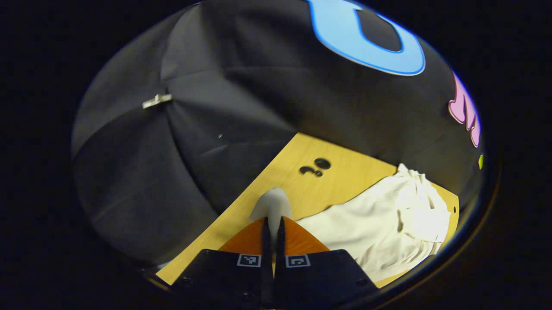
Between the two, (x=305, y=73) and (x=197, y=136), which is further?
(x=197, y=136)

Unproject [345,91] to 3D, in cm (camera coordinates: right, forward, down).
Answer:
(18.3, 29.0, -20.0)

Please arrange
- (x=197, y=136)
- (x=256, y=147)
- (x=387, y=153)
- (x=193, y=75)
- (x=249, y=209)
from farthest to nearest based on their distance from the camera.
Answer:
(x=256, y=147)
(x=197, y=136)
(x=387, y=153)
(x=193, y=75)
(x=249, y=209)

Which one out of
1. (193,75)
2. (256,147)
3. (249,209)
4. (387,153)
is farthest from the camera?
(256,147)

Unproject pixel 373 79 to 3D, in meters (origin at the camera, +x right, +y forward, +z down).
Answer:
(0.232, 0.214, -0.212)

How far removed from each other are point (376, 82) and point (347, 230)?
38.8 cm

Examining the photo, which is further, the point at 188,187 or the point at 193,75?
the point at 188,187

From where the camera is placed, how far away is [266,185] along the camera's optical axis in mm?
343

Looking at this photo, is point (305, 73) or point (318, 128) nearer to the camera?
point (305, 73)

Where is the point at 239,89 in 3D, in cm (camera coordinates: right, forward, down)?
(-12.4, 40.9, -26.5)

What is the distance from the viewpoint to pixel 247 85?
1.287 feet

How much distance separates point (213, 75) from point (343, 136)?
1.669 feet

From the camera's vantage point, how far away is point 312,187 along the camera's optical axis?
1.105 ft

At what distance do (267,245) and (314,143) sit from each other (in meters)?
0.456

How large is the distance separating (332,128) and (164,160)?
616mm

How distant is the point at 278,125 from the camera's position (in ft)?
1.680

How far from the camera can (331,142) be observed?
1.617 feet

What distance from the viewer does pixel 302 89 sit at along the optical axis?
34.9 centimetres

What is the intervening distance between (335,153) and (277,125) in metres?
0.245

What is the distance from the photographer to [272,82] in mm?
361

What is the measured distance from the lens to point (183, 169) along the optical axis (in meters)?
0.467

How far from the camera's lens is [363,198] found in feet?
0.952

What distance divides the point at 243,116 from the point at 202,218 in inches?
23.18
